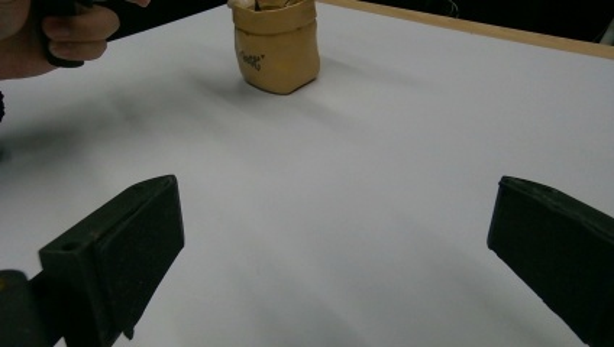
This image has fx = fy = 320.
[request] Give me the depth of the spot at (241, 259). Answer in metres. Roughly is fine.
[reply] 0.17m
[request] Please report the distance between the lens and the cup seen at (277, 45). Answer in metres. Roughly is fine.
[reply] 0.27m
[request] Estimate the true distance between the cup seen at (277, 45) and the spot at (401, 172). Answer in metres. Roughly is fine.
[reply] 0.15m
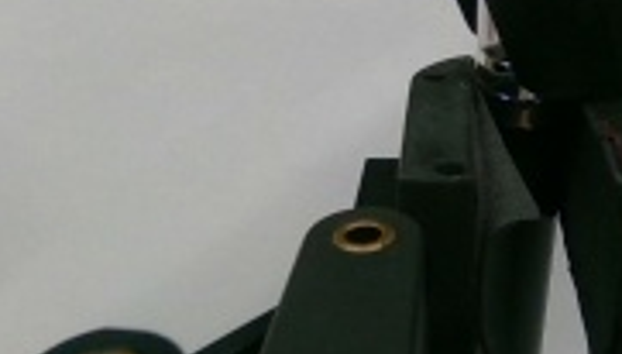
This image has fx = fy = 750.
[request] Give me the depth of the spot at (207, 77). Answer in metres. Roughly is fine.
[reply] 0.23m
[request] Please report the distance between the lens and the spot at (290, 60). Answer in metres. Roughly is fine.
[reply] 0.24m
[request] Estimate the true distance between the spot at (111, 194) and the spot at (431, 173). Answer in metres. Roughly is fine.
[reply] 0.14m
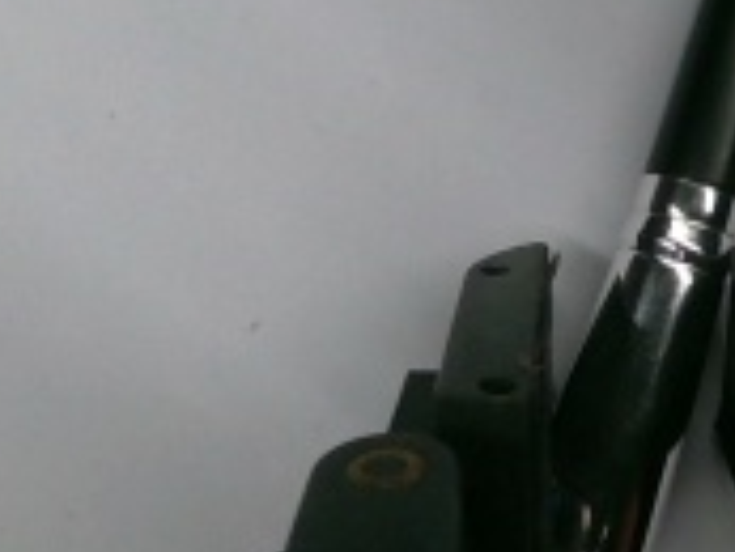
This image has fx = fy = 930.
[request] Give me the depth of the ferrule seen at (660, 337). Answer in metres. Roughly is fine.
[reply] 0.09m
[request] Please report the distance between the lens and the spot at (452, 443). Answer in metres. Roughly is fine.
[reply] 0.07m
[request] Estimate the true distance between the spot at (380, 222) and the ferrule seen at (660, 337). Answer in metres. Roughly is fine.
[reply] 0.04m
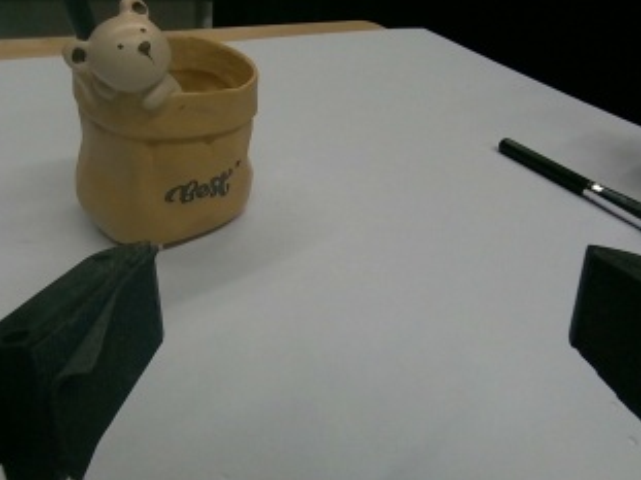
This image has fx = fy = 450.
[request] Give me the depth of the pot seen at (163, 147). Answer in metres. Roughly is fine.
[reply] 0.18m
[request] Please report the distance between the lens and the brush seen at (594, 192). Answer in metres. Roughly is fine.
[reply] 0.33m
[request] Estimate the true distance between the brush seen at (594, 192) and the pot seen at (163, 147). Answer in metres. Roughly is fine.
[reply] 0.30m
